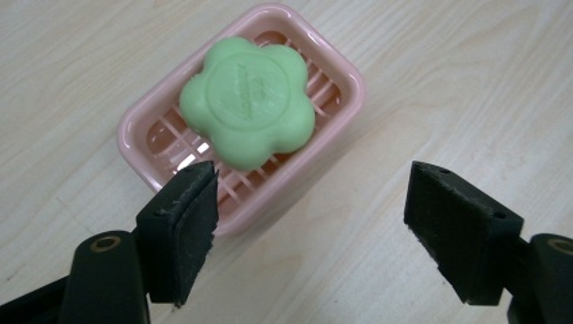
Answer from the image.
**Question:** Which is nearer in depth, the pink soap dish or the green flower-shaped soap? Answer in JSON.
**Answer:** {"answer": "green flower-shaped soap"}

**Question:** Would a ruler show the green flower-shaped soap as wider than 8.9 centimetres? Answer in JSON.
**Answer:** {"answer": false}

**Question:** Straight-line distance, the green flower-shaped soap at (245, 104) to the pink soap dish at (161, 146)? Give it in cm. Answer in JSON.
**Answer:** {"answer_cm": 6.3}

